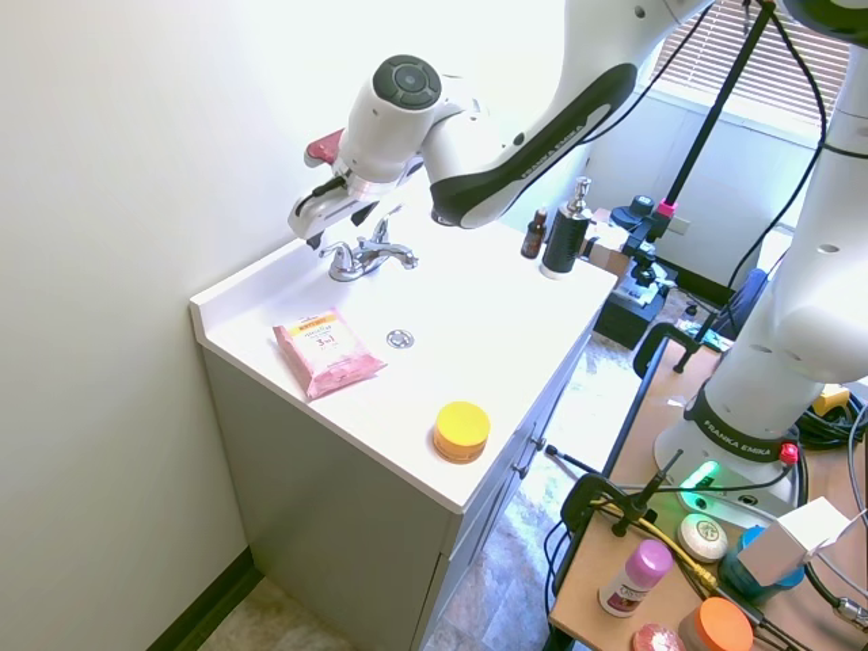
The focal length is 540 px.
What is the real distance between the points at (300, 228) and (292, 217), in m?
0.018
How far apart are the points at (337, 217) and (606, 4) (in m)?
0.406
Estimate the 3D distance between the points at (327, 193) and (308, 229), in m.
0.059
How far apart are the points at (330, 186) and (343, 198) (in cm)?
2.9
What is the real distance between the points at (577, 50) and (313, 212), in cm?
35.0
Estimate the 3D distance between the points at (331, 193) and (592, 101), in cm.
32.7
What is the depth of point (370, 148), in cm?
60.1
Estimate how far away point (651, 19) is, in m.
0.484
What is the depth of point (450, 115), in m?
0.610
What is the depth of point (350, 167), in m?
0.646
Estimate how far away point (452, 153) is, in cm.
61.1
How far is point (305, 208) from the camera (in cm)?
66.3
